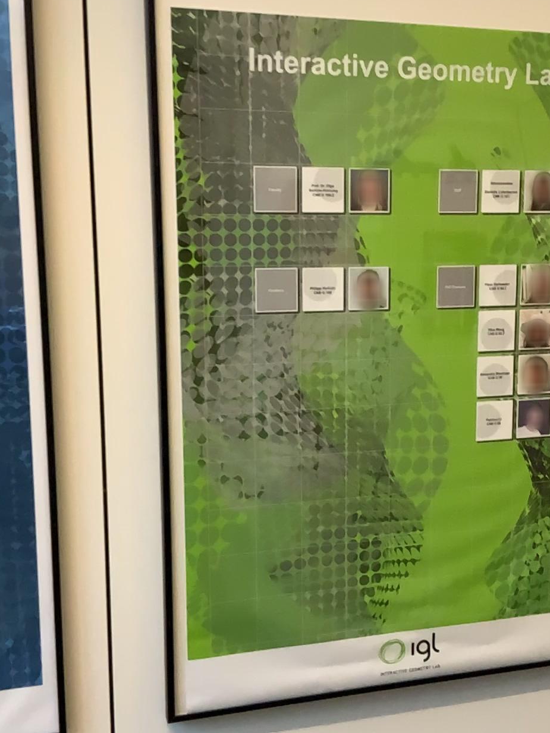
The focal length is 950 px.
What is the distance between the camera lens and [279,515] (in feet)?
5.53

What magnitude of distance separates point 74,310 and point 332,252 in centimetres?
45

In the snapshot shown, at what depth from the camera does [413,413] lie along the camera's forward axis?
1719 millimetres

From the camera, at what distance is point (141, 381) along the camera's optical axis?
5.29ft

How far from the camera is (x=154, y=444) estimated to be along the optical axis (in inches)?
63.9

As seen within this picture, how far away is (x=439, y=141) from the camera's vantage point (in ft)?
5.48

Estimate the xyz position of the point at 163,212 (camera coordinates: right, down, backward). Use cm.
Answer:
(-18, -25, -157)

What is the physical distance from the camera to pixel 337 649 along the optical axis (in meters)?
1.75

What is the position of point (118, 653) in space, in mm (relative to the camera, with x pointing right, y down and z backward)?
(-271, 500, -1663)

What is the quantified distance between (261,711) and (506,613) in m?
0.51

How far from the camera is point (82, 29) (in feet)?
4.97

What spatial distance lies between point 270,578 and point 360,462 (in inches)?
10.3

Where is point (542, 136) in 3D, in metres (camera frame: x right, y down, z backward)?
(0.49, -0.42, -1.72)

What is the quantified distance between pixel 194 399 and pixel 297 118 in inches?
19.8

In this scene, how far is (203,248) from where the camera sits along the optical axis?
1591 mm

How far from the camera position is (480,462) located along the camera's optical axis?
1771 millimetres
